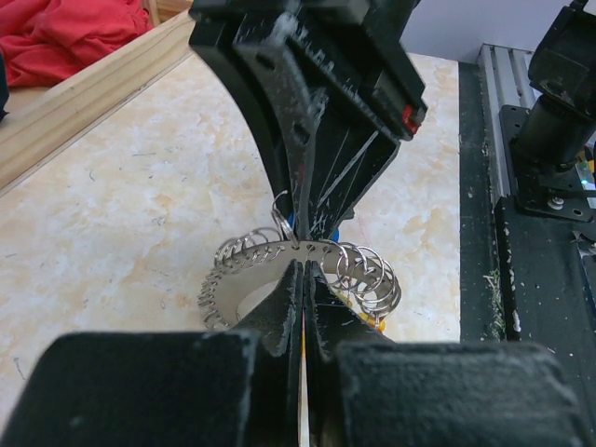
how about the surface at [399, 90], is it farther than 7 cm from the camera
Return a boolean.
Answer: true
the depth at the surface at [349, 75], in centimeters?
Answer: 14.1 cm
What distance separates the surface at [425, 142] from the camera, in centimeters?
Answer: 42.9 cm
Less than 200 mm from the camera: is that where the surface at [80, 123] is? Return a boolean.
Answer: false
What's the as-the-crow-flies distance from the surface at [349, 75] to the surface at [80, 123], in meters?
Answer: 0.368 m
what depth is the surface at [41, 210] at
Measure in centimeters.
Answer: 32.7 cm
